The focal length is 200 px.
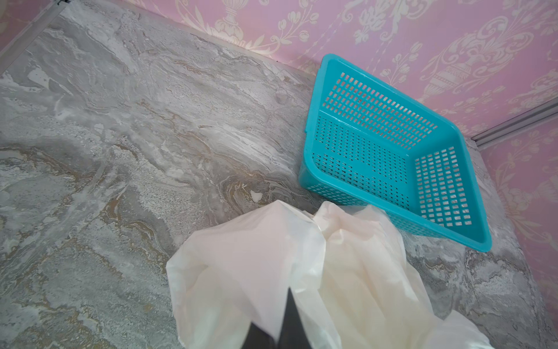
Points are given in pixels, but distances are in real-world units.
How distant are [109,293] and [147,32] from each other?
430mm

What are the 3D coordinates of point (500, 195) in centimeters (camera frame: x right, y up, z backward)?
(73.6, -7.4, -64.3)

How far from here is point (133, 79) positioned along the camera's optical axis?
340 mm

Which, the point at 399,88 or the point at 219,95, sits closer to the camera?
the point at 219,95

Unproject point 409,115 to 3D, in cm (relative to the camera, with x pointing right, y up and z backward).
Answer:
(29.9, 11.8, -44.1)

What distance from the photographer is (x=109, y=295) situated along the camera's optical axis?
0.226m

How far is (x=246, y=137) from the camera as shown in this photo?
1.219ft

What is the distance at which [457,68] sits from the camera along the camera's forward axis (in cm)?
49.8

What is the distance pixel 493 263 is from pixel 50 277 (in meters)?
0.814

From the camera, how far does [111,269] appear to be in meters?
0.235

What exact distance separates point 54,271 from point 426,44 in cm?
74.6

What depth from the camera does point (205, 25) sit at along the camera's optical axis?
0.453 m

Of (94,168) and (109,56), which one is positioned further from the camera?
(109,56)

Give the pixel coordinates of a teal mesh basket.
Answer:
(377, 106)

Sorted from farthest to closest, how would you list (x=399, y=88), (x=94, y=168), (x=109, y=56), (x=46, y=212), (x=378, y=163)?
(x=399, y=88) → (x=378, y=163) → (x=109, y=56) → (x=94, y=168) → (x=46, y=212)

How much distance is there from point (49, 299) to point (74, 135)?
0.637 feet

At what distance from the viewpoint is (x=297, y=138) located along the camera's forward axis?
16.34 inches

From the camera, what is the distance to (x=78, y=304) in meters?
0.215
